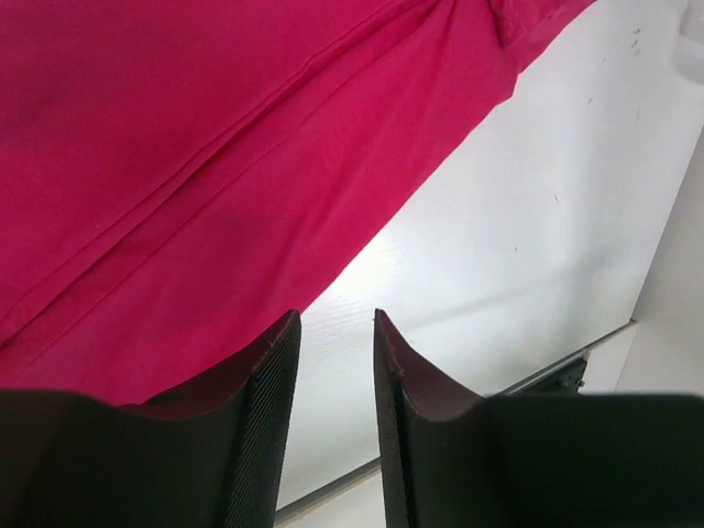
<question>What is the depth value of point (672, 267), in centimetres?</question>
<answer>Roughly 70.9 cm.</answer>
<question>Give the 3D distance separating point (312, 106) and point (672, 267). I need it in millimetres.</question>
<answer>Roughly 730 mm.</answer>
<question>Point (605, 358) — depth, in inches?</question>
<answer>Roughly 28.4 in.</answer>
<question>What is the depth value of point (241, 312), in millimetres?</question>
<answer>Roughly 261 mm.</answer>
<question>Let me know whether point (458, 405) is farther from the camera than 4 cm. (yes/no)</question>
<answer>Yes.</answer>
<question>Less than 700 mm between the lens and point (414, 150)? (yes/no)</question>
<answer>Yes.</answer>
